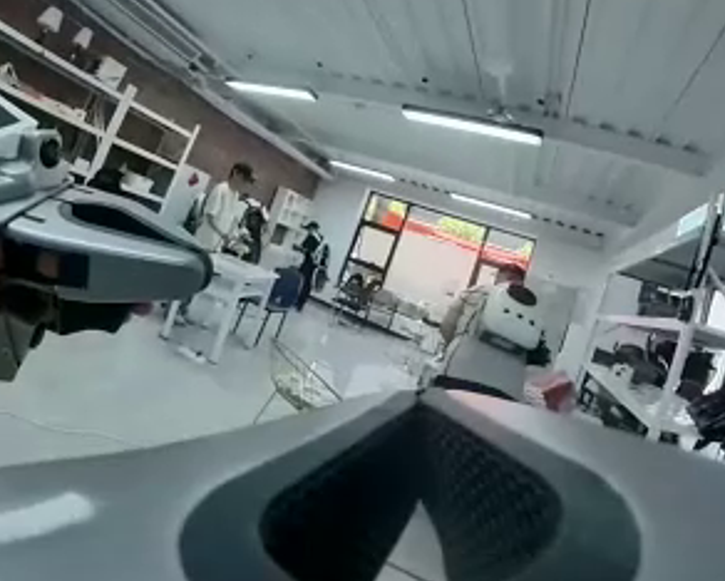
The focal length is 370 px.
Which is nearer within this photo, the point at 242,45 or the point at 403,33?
the point at 403,33

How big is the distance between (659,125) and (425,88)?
1996 millimetres

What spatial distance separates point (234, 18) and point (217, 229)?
6.456 ft

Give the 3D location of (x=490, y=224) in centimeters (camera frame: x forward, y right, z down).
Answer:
(463.3, 165.5, -82.5)

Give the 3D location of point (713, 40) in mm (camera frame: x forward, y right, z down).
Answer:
(1132, 1790, -1208)

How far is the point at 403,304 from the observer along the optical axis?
16.522 ft

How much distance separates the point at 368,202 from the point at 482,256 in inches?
68.53

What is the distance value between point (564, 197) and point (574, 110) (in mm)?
1840

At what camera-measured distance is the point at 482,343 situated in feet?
6.16

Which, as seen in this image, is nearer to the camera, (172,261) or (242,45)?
(172,261)

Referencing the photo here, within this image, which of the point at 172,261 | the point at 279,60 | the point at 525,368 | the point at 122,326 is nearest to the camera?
the point at 172,261

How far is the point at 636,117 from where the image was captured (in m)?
2.10

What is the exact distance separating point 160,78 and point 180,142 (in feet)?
2.74

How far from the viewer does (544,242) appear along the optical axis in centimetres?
460.3

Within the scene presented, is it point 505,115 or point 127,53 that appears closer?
point 505,115

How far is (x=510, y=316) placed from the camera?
1.79 metres

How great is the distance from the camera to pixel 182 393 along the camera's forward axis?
2.53m

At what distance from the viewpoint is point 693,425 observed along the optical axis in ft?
4.04

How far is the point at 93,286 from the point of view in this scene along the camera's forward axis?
0.580ft

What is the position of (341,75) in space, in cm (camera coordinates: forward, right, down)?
(333.5, -26.4, -209.6)

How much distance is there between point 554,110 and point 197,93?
436.7 centimetres

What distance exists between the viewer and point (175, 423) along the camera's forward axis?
2.17 metres

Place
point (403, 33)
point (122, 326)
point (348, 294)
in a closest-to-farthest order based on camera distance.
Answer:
point (403, 33) → point (122, 326) → point (348, 294)
